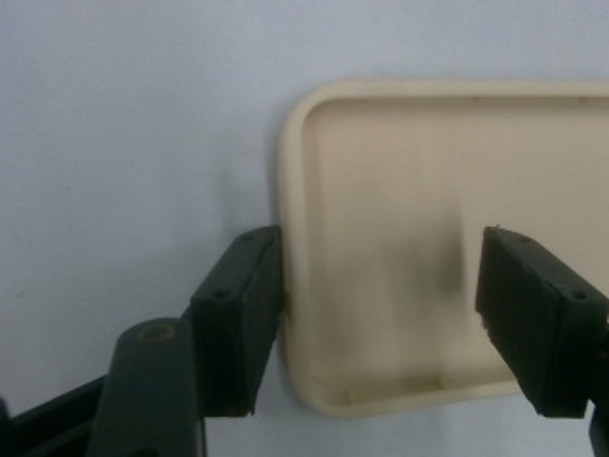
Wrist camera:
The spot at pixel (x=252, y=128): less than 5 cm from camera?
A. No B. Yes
A
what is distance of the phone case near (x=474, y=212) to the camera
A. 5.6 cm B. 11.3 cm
B
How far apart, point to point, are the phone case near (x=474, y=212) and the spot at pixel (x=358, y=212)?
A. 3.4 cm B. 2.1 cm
A
